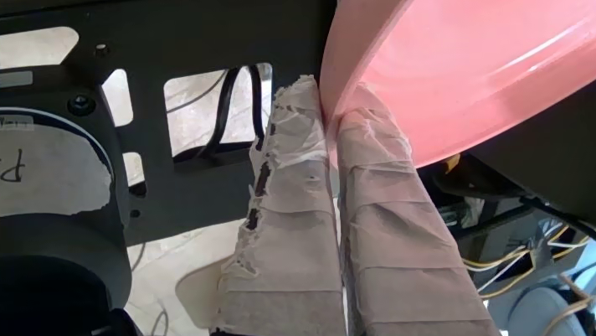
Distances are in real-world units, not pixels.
est. distance the point at column 183, row 288 to the point at column 208, row 207: 147 cm
closer to camera (the point at column 589, row 310 vs the point at column 118, row 65): the point at column 118, row 65
the point at column 545, row 332 camera depth: 154 cm
